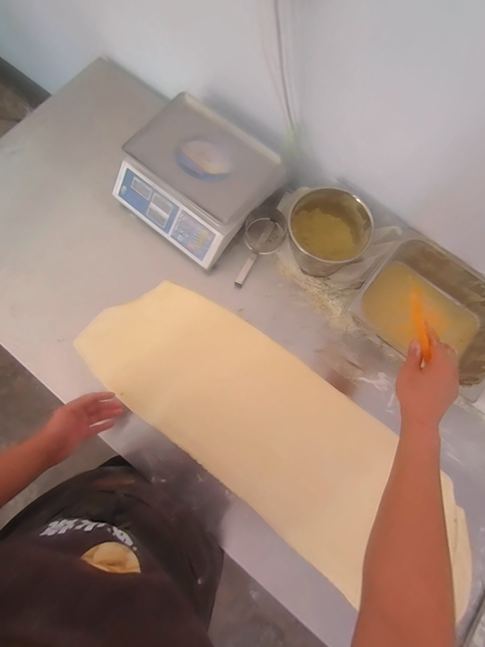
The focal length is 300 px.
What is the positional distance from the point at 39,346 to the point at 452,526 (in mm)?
1006

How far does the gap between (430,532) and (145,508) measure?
40.5 centimetres

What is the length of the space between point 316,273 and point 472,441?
21.34 inches

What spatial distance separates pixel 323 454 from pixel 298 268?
44.6 centimetres

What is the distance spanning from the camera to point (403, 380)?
49.2cm

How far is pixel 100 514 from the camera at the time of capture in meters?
0.408

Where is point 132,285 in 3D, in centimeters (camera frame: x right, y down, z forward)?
(-29.6, -10.4, 81.7)

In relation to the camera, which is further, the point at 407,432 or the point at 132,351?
the point at 132,351

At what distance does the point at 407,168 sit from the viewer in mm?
656

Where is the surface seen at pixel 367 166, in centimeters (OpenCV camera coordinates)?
(28.6, -36.1, 69.4)

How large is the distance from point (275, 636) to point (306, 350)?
1.329m

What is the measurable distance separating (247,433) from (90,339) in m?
0.438

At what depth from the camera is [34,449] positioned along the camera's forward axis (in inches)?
19.85

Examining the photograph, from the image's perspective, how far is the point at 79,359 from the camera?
74.4 centimetres

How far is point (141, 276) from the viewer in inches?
32.48

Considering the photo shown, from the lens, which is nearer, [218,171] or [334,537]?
[334,537]

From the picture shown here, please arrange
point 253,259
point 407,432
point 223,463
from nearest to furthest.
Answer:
1. point 407,432
2. point 223,463
3. point 253,259

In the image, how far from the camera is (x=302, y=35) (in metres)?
0.542

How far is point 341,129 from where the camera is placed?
0.664 meters

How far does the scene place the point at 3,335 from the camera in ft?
2.351

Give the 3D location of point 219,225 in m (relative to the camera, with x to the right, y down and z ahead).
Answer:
(-0.054, -0.230, 0.710)

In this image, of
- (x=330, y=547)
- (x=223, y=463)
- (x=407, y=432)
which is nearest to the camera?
(x=407, y=432)
